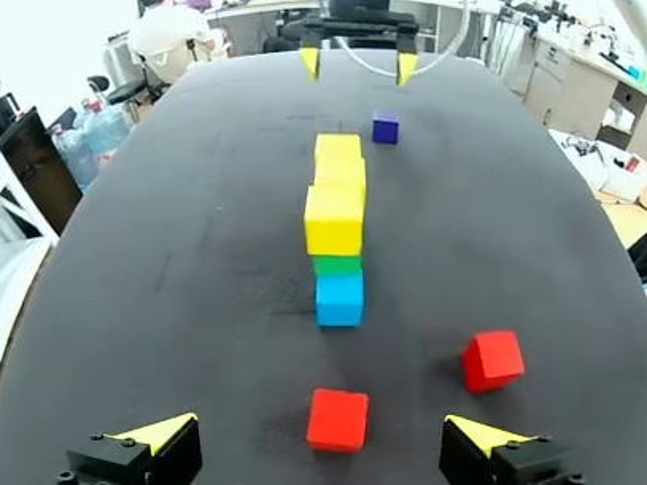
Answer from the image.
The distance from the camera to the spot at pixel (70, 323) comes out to 24.1 centimetres.
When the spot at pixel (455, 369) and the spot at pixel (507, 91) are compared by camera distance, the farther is the spot at pixel (507, 91).
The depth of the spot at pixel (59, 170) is 139.1 centimetres.
